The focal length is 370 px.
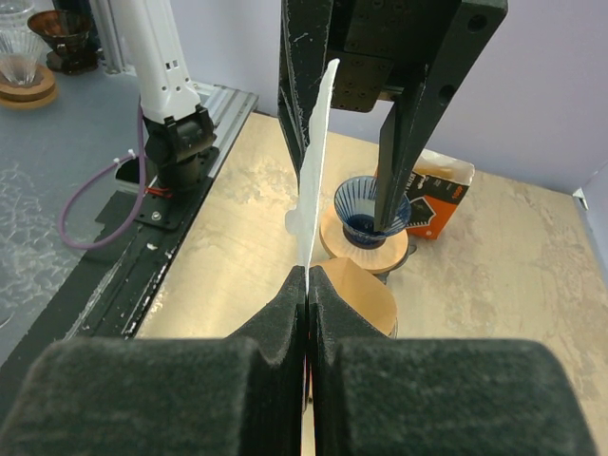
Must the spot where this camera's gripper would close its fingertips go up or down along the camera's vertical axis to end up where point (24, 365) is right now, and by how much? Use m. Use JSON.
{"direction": "down", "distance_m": 0.133}

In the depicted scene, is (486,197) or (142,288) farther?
(486,197)

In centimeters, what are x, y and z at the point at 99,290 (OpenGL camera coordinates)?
(-27.6, -7.5, -48.3)

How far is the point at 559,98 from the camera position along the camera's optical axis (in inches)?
26.94

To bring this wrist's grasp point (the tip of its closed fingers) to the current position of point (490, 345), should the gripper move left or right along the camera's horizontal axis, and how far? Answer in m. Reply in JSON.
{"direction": "right", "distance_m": 0.018}

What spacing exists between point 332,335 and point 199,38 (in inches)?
31.96

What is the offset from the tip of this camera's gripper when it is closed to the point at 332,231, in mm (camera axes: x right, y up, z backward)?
(31, 18, -344)

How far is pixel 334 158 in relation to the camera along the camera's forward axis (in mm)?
732

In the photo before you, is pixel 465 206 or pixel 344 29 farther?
pixel 465 206

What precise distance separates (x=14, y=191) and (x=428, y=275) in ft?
2.128

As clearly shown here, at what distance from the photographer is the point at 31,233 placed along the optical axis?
1.696ft

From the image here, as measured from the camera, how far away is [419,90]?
0.588ft

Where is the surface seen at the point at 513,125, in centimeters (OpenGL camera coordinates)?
(40.7, 21.4, -74.0)

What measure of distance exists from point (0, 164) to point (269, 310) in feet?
2.271

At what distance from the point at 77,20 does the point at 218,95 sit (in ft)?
0.980

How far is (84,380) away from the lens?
32 millimetres

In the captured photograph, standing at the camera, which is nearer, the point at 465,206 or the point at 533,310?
the point at 533,310

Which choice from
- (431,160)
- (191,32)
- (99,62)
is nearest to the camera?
(431,160)

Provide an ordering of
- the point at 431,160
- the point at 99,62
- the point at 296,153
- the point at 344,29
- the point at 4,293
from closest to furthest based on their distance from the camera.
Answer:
the point at 344,29 → the point at 296,153 → the point at 4,293 → the point at 431,160 → the point at 99,62

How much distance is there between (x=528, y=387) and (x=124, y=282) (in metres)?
0.541

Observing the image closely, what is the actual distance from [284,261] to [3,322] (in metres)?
0.356

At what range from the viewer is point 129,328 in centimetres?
46.3

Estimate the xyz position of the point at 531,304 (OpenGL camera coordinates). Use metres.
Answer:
(0.353, -0.114, -0.590)

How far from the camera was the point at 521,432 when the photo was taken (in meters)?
0.029

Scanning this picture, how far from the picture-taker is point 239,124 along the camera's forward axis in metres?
0.743

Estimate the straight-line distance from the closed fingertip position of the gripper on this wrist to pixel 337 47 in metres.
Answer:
0.116

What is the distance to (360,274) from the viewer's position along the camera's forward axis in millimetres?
360
